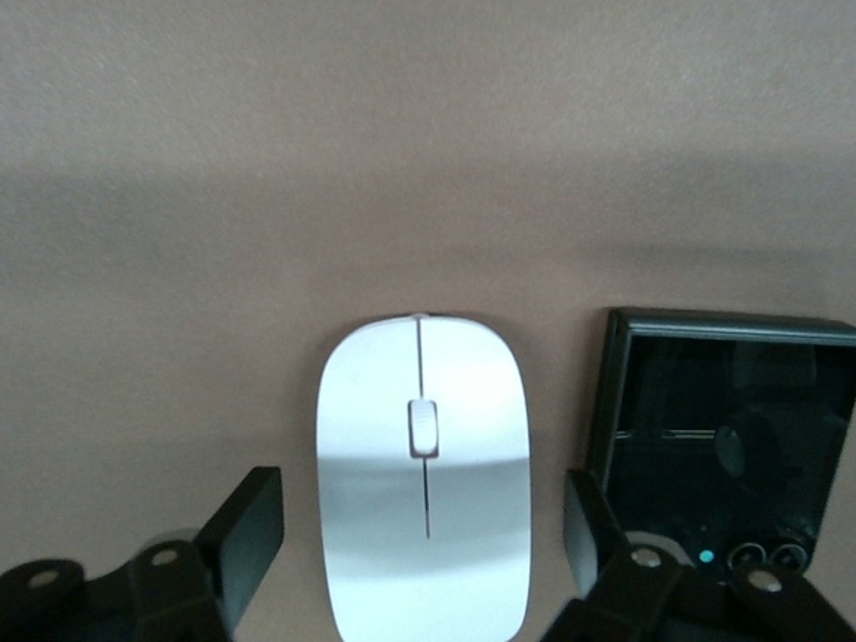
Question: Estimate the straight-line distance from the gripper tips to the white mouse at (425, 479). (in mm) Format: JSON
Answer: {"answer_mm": 17}

